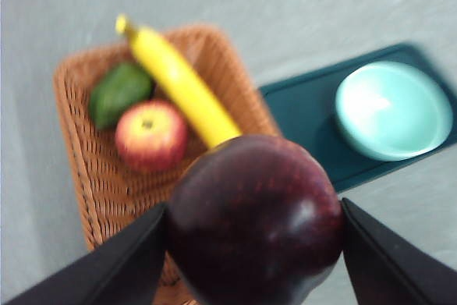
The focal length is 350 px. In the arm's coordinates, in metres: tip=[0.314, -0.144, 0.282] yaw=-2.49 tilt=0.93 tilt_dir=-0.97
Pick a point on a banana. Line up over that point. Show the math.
Banana: pixel (183, 86)
Spot straight below the gripper: (258, 210)
Gap right in the picture ≈ -0.067 m
Gap up in the picture ≈ 0.202 m
Picture right, in the arm's axes = (cos(yaw), sin(yaw)) = (cos(-2.49), sin(-2.49)) = (-0.795, -0.606)
Picture up, in the arm's axes = (-sin(yaw), cos(yaw)) = (0.606, -0.795)
Move = gap right × picture right + gap up × picture up = -0.067 × (-0.795, -0.606) + 0.202 × (0.606, -0.795) = (0.176, -0.120) m
Goal = tip + move = (0.314, -0.144) + (0.176, -0.120) = (0.490, -0.264) m
Length of the move = √(0.176² + (-0.120)²) = 0.213 m
Lined up already (within 0.02 m)? 0.213 ≥ 0.02, so no
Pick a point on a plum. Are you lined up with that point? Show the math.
Plum: pixel (256, 222)
Spot straight below the gripper: (258, 210)
Gap right in the picture ≈ -0.002 m
Gap up in the picture ≈ -0.012 m
Picture right, in the arm's axes = (cos(yaw), sin(yaw)) = (cos(-2.49), sin(-2.49)) = (-0.795, -0.606)
Picture up, in the arm's axes = (-sin(yaw), cos(yaw)) = (0.606, -0.795)
Move = gap right × picture right + gap up × picture up = -0.002 × (-0.795, -0.606) + (-0.012) × (0.606, -0.795) = (-0.006, 0.011) m
Goal = tip + move = (0.314, -0.144) + (-0.006, 0.011) = (0.308, -0.133) m
Length of the move = √((-0.006)² + 0.011²) = 0.013 m
Lined up (within 0.02 m)? 0.013 < 0.02, so yes
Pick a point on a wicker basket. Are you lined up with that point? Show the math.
Wicker basket: pixel (79, 172)
Spot straight below the gripper: (258, 210)
Gap right in the picture ≈ -0.153 m
Gap up in the picture ≈ 0.101 m
Picture right, in the arm's axes = (cos(yaw), sin(yaw)) = (cos(-2.49), sin(-2.49)) = (-0.795, -0.606)
Picture up, in the arm's axes = (-sin(yaw), cos(yaw)) = (0.606, -0.795)
Move = gap right × picture right + gap up × picture up = -0.153 × (-0.795, -0.606) + 0.101 × (0.606, -0.795) = (0.183, 0.012) m
Goal = tip + move = (0.314, -0.144) + (0.183, 0.012) = (0.497, -0.132) m
Length of the move = √(0.183² + 0.012²) = 0.183 m
Lined up (within 0.02 m)? 0.183 ≥ 0.02, so no
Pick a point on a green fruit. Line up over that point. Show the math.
Green fruit: pixel (119, 90)
Spot straight below the gripper: (258, 210)
Gap right in the picture ≈ -0.130 m
Gap up in the picture ≈ 0.190 m
Picture right, in the arm's axes = (cos(yaw), sin(yaw)) = (cos(-2.49), sin(-2.49)) = (-0.795, -0.606)
Picture up, in the arm's axes = (-sin(yaw), cos(yaw)) = (0.606, -0.795)
Move = gap right × picture right + gap up × picture up = -0.130 × (-0.795, -0.606) + 0.190 × (0.606, -0.795) = (0.218, -0.072) m
Goal = tip + move = (0.314, -0.144) + (0.218, -0.072) = (0.532, -0.216) m
Length of the move = √(0.218² + (-0.072)²) = 0.230 m
Lined up already (within 0.02 m)? 0.230 ≥ 0.02, so no
